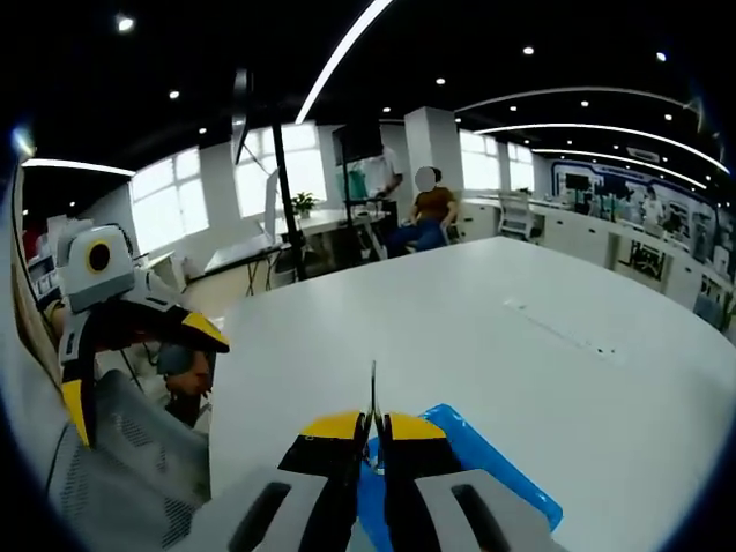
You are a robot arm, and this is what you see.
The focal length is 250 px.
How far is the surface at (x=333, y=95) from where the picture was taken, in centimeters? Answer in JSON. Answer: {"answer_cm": 300.5}
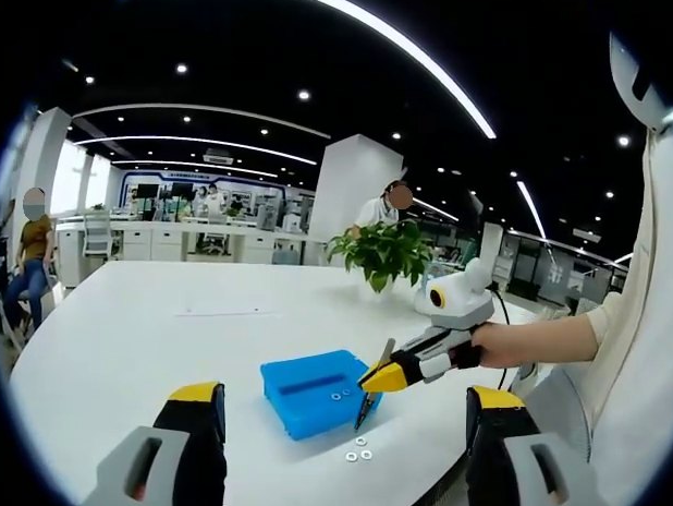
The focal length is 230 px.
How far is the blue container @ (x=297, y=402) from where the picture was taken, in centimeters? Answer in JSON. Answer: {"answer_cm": 29.5}
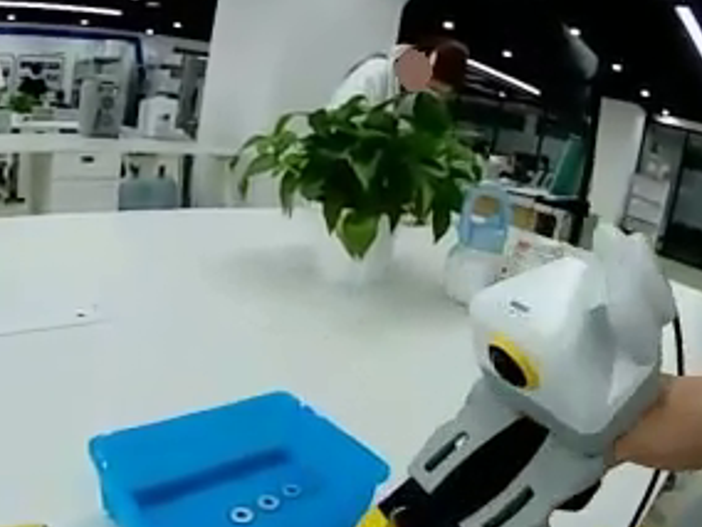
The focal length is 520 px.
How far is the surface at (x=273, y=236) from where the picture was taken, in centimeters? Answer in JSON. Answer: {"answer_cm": 111.6}
